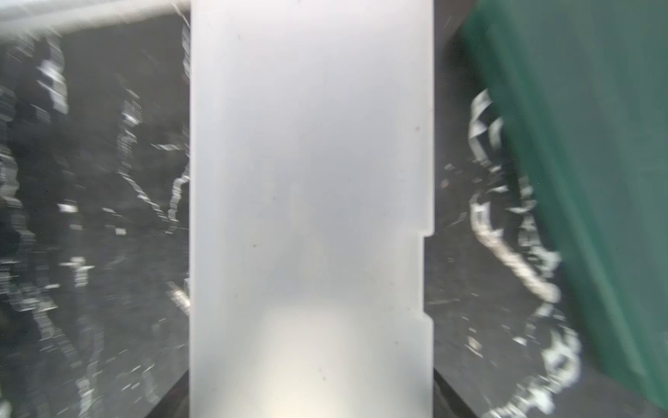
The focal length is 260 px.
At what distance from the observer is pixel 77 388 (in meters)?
0.132

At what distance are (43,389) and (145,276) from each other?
8.7 cm

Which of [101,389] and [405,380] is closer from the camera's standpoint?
[405,380]

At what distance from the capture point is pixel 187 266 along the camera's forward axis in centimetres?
13.9

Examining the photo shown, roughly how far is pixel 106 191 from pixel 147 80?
0.214 ft

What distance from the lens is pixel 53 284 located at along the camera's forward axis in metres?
0.134

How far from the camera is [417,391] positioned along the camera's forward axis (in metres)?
0.072

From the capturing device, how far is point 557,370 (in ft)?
0.474

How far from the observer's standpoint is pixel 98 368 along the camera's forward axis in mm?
133

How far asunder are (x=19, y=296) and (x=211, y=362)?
0.533 feet

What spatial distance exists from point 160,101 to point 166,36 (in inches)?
1.41

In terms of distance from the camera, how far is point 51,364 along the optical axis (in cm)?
13.2

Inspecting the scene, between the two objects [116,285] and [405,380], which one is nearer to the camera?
[405,380]

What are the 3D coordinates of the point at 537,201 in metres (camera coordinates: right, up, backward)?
(0.109, 0.003, -0.149)

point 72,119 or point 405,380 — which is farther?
point 72,119

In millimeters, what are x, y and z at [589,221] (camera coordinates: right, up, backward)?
(121, -6, -133)

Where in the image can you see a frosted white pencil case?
[310,165]

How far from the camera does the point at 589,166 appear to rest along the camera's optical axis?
5.23 inches
